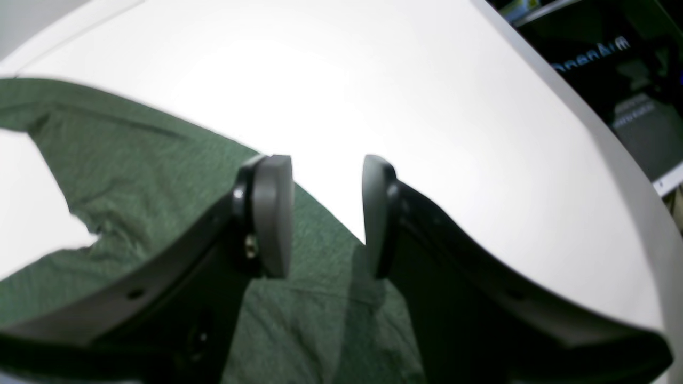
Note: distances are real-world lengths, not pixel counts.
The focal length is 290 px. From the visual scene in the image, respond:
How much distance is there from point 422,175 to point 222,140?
21.0cm

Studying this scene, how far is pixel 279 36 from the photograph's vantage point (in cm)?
33.4

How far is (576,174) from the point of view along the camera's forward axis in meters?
0.237

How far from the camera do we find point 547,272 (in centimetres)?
21.9

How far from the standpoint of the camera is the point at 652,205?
0.218 m

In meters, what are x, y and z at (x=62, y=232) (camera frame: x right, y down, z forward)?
(-0.288, 0.041, 0.300)

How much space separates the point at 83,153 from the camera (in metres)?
0.332

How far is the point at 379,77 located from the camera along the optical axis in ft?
0.986

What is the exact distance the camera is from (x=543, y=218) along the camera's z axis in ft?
0.762

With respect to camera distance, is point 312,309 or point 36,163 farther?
point 36,163

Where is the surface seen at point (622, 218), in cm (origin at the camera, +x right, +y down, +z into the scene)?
(21.6, 2.0, 22.0)

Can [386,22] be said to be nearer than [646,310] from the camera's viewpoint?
No

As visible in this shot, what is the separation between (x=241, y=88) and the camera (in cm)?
32.4

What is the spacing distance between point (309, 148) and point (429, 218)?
227mm

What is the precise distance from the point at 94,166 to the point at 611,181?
0.500m

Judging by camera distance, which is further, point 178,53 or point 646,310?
point 178,53

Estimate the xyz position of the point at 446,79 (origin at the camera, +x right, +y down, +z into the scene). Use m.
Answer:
(0.105, -0.111, 0.286)

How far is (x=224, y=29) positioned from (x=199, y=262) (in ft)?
1.215

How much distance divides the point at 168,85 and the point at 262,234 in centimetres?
34.0

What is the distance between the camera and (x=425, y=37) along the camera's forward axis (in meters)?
0.303

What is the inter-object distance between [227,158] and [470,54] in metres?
0.268
